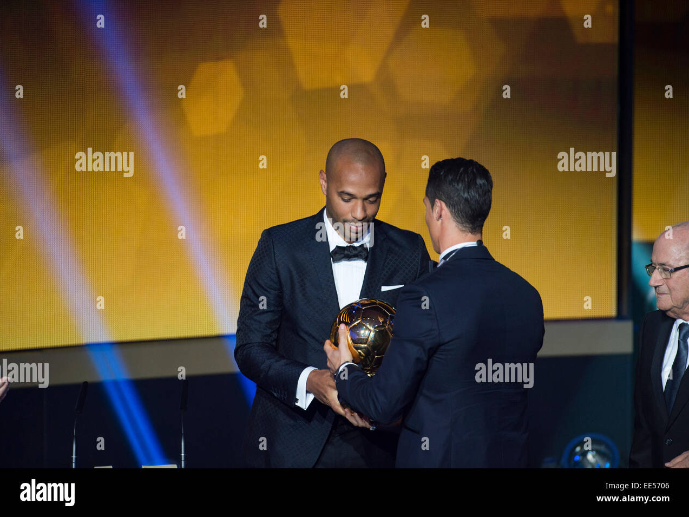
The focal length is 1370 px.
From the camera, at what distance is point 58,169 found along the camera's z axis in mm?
8328

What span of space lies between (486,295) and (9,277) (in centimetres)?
490

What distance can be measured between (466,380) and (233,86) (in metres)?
5.10

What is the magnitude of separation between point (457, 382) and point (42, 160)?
4.93m

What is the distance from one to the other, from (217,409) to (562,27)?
3458 mm

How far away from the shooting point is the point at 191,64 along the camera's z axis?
8.66 m

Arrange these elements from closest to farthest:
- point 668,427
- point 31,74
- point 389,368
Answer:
point 389,368
point 668,427
point 31,74

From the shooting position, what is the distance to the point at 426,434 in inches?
158

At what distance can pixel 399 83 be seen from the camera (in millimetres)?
9023

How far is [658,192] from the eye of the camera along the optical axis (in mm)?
9648

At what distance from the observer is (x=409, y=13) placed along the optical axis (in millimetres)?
8992

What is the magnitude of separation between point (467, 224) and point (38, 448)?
4.80 metres

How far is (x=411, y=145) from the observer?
909cm

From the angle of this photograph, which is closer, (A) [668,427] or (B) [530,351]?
(B) [530,351]

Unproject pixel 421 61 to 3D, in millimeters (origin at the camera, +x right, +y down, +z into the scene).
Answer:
(514, -1304, 9062)

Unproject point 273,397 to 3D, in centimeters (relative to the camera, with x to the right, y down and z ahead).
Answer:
(-26, 51, 505)

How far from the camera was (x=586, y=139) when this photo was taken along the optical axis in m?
9.36

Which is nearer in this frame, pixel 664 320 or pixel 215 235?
pixel 664 320

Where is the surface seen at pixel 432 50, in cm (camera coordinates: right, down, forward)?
(59, -138, 907)

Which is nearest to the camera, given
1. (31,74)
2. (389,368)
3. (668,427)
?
(389,368)

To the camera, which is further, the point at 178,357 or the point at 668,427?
the point at 178,357

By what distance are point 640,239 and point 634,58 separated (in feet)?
4.13

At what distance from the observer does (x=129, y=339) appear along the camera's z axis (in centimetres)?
866
